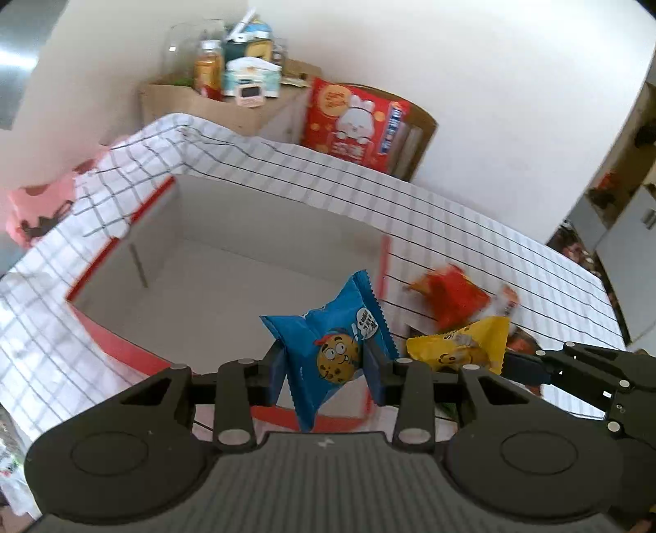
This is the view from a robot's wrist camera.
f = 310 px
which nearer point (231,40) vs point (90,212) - point (90,212)
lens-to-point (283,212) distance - 35.1 cm
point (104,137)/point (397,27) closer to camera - point (104,137)
